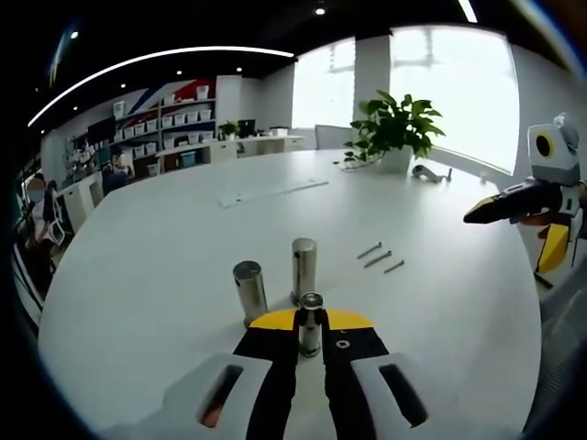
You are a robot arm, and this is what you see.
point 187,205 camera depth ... 14.9 in
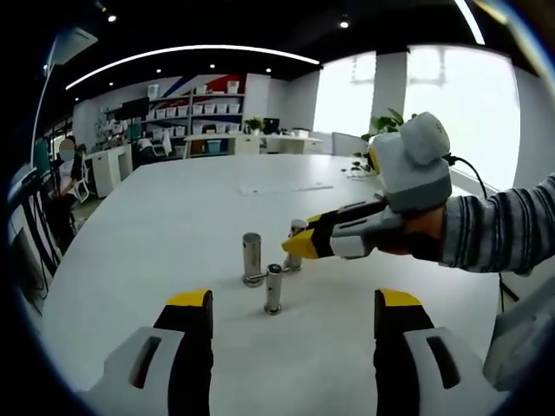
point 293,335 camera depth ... 5.9 in
